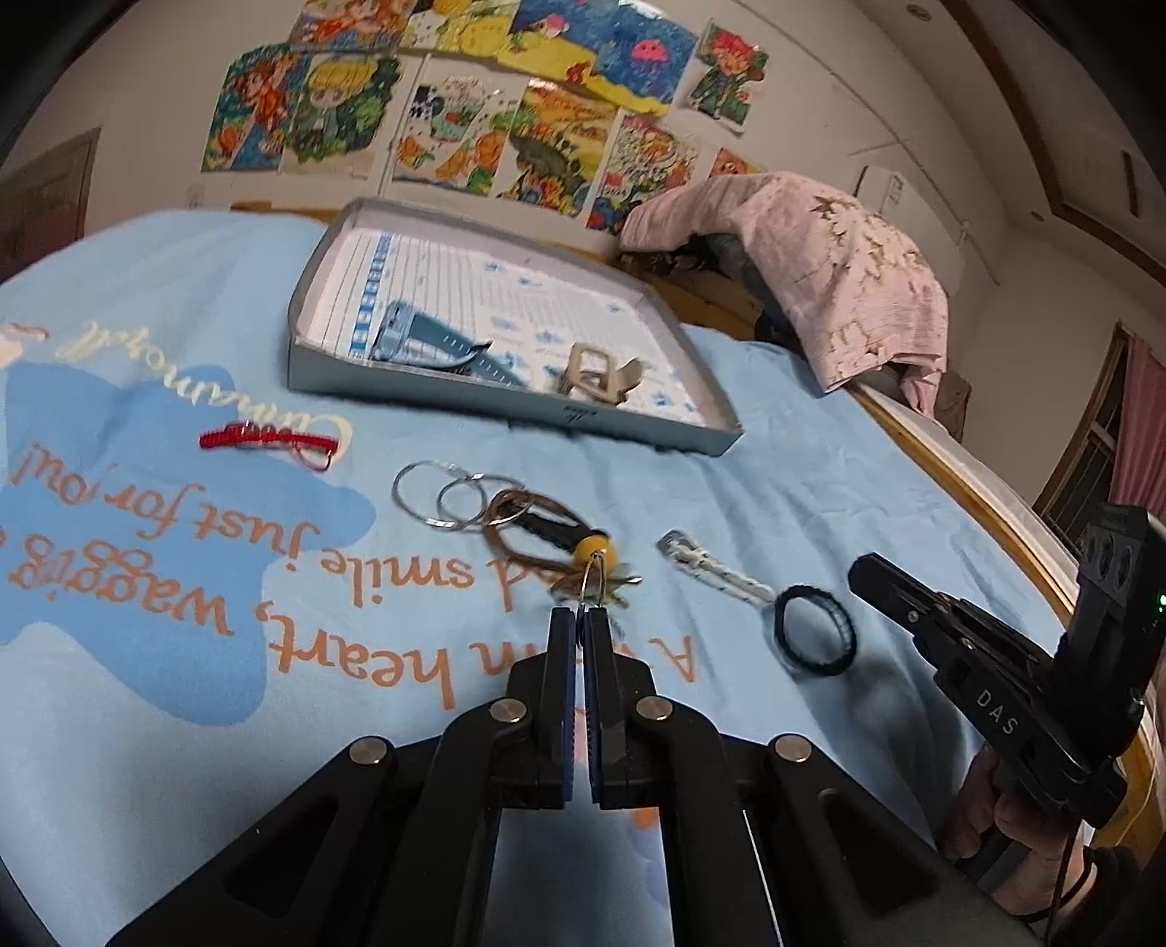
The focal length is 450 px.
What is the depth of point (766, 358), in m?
0.562
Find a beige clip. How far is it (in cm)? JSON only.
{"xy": [609, 386], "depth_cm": 30.2}
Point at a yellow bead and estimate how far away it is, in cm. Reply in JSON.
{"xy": [597, 544], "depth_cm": 18.4}
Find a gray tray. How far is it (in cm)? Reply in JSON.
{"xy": [313, 369], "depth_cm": 20.5}
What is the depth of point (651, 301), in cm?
48.4
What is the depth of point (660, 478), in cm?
29.2
